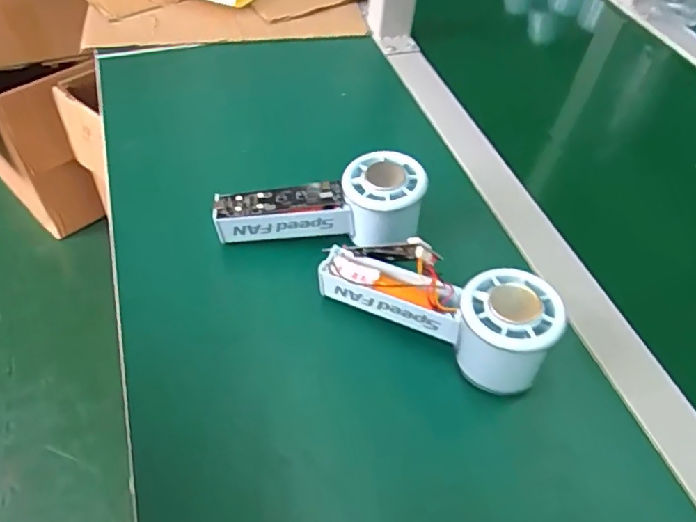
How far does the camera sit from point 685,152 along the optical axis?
2.509 ft

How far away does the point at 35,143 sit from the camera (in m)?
1.10

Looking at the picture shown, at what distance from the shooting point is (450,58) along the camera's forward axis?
3.323ft

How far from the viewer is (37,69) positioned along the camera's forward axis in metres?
1.11

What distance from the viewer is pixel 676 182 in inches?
31.04

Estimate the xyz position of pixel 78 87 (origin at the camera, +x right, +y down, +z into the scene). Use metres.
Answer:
(-0.504, -0.325, 1.011)

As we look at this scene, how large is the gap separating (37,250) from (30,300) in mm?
136

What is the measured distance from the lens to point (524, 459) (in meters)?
0.36

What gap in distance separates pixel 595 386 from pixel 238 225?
0.849ft

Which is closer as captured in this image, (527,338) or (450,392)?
(527,338)

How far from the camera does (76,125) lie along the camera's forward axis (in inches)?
40.81

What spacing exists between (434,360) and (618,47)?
0.60 metres

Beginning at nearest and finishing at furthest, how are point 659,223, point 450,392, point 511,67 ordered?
point 450,392 < point 659,223 < point 511,67

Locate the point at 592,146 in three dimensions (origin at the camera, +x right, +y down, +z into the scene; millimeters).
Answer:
(374, -175, 854)

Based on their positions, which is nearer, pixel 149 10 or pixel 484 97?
pixel 149 10

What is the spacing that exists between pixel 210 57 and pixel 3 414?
0.85 m

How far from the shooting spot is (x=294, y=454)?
542mm

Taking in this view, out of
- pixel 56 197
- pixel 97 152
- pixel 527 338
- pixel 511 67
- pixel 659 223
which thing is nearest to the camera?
pixel 527 338

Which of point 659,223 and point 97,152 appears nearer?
point 659,223

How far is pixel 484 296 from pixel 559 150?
2.144 feet

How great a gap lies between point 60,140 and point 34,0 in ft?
0.85

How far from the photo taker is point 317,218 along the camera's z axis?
39.8 centimetres

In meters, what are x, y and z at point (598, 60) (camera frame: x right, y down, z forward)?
(0.351, -0.282, 0.785)
